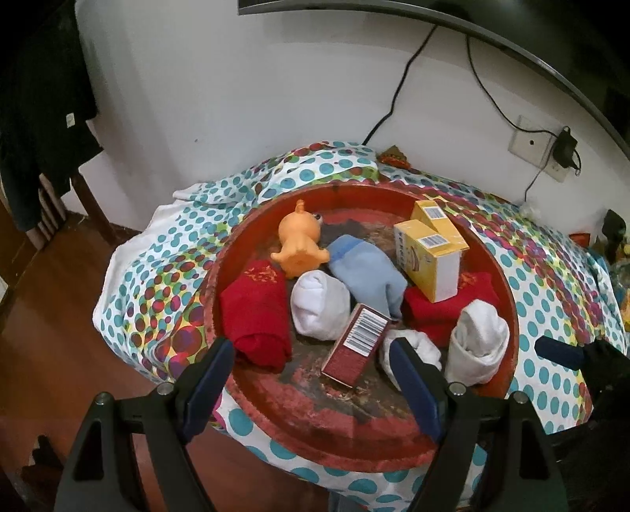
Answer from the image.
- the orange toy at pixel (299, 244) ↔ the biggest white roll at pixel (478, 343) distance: 179 mm
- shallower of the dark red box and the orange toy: the dark red box
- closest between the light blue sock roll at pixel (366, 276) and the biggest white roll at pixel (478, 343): the biggest white roll
